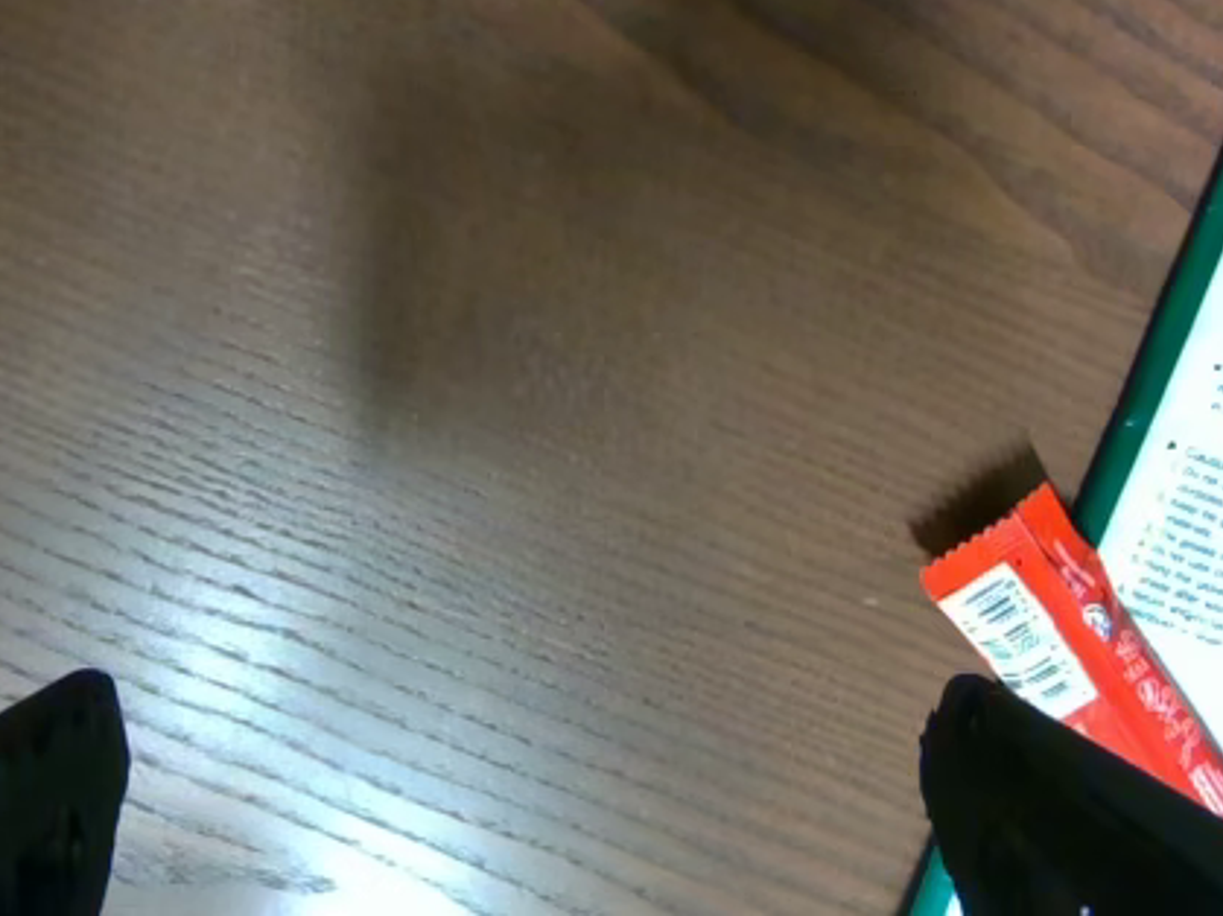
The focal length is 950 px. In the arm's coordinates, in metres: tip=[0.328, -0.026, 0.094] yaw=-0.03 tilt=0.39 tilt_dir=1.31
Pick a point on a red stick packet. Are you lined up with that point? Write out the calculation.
Red stick packet: pixel (1020, 590)
Where the gripper would land: (469, 516)
Offset right in the image: about 0.109 m
Offset up in the image: about -0.012 m
Image right, in the arm's axes = (cos(yaw), sin(yaw)) = (cos(-0.03), sin(-0.03)) = (1.000, -0.030)
Image up, in the arm's axes = (-sin(yaw), cos(yaw)) = (0.030, 1.000)
Move = offset right * image right + offset up * image up = 0.109 * (1.000, -0.030) + (-0.012) * (0.030, 1.000) = (0.109, -0.015) m
Goal = tip + move = (0.328, -0.026) + (0.109, -0.015) = (0.437, -0.041) m
Length of the move = sqrt(0.109^2 + (-0.015)^2) = 0.110 m
Lined up (within 0.02 m)? 0.110 >= 0.02, so no
